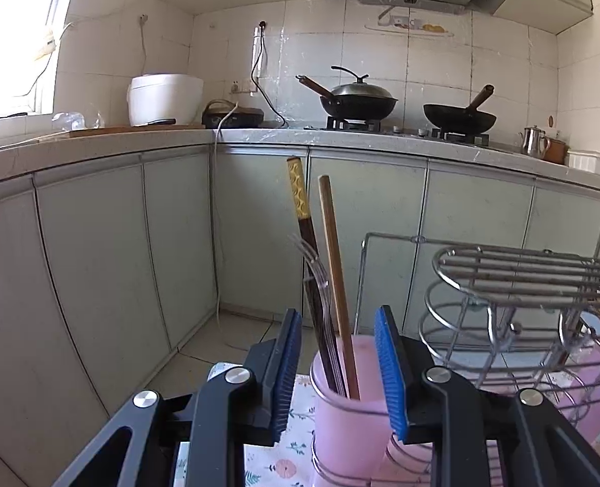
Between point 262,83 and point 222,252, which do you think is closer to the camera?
point 222,252

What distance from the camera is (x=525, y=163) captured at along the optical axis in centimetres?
79.3

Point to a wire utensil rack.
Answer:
(540, 308)

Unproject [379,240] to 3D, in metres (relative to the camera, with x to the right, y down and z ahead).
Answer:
(0.267, -0.008, 1.027)

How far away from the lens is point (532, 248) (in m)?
0.875

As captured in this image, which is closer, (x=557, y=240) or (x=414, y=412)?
(x=414, y=412)

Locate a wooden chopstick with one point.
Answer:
(337,278)

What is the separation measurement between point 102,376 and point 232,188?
0.763m

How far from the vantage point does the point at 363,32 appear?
4.159 ft

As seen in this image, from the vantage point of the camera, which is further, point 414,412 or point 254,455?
point 254,455

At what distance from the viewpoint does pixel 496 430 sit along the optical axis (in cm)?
5.7

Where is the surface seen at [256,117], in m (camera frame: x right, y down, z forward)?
(-0.203, -0.554, 1.296)

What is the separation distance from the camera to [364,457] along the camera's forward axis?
0.187 meters

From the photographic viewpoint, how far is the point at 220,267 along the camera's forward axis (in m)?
1.240

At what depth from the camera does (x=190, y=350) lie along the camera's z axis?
106.6cm

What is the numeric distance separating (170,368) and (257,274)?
19.24 inches

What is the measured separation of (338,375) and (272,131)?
0.946 metres

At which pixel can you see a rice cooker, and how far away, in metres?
(164, 97), 1.024 metres

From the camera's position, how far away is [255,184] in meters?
1.077

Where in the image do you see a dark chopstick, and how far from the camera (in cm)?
(304, 227), 17.6 cm

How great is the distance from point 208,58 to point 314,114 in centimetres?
73.1
